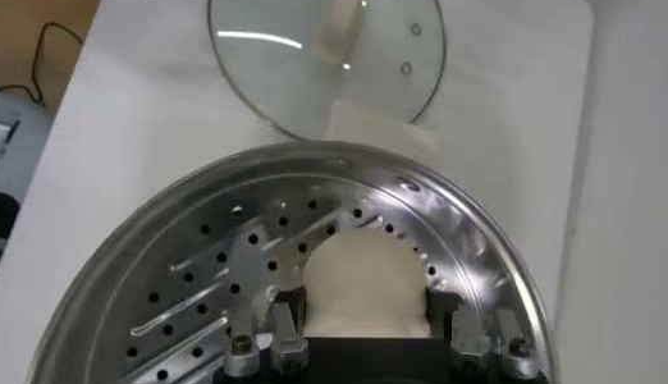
Is the separation between point (x=420, y=83) and the camera under 100 cm? -> yes
Quick check: how far is point (x=7, y=283) from point (x=81, y=108) (centimeters)? -> 17.7 cm
Estimate how far point (x=612, y=126) lies from point (x=613, y=310) in the physical scene. Report lengths in centimeters. -> 22.8 cm
please estimate depth for point (x=7, y=283)
Report lengths in centimeters. -> 38.7 cm
Tell me which of point (x=201, y=181) and point (x=613, y=310) is more distant from the lens. -> point (x=613, y=310)
Need depth of point (x=81, y=108) from the camera. Report lengths in centimeters. -> 42.2 cm
